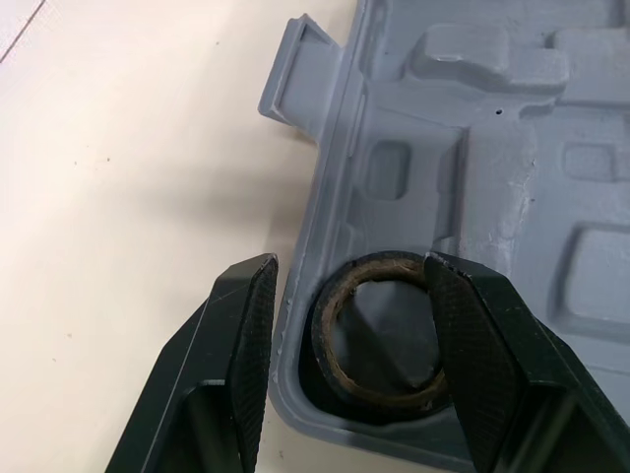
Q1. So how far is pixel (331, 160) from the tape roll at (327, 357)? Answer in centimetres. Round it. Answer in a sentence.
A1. They're about 6 cm apart.

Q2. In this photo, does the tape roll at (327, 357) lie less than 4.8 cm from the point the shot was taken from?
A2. nope

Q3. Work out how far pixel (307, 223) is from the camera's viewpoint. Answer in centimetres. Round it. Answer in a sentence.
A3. It's roughly 11 cm from the lens.

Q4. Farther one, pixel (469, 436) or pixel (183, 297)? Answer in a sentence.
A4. Pixel (183, 297) sits farther back.

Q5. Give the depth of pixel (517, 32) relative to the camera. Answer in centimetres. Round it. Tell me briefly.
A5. Approximately 14 cm.

